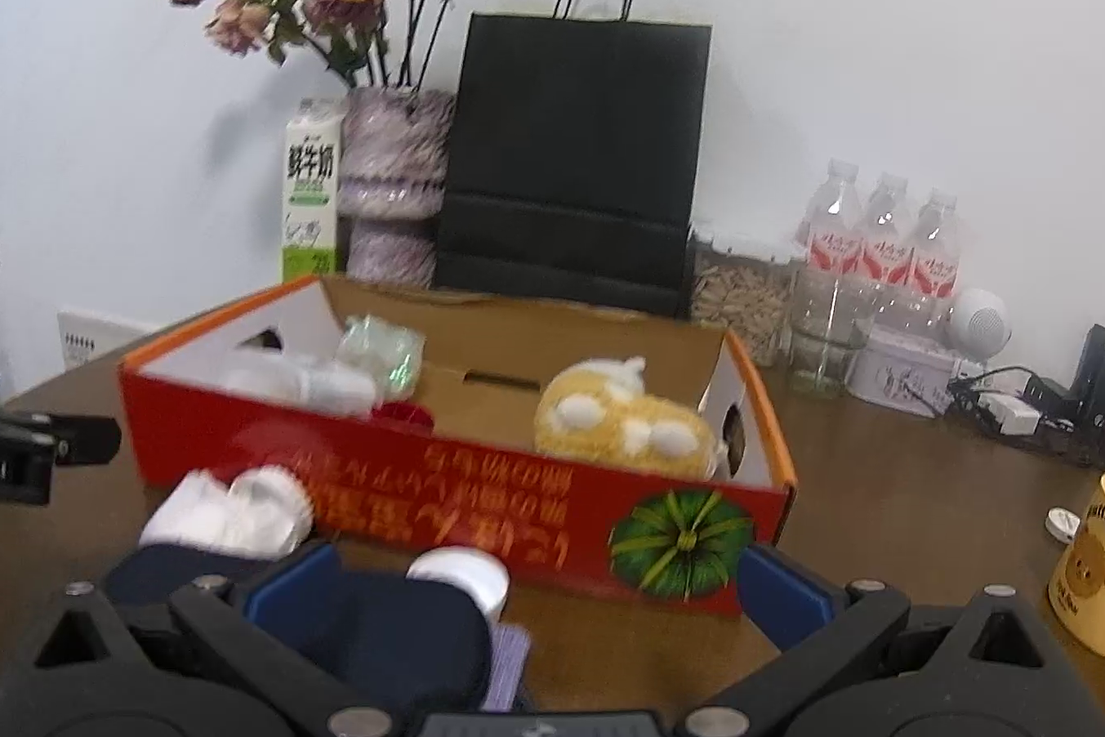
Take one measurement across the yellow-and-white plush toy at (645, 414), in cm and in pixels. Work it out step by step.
Actual size ≈ 9.1 cm
Edges: (541, 397), (707, 425)
Size in the image = √((707 - 541)² + (425 - 397)²) = 168 px
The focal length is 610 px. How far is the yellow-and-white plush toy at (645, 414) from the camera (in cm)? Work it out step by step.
Depth = focal length · actual size / size in the image = 610 · 9.1 / 168 = 33.0 cm
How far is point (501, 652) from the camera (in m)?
0.193
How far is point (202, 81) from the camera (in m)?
0.741
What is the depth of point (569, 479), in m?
0.230
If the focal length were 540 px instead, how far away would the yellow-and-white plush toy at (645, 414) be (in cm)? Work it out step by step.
Depth = focal length · actual size / size in the image = 540 · 9.1 / 168 = 29.2 cm
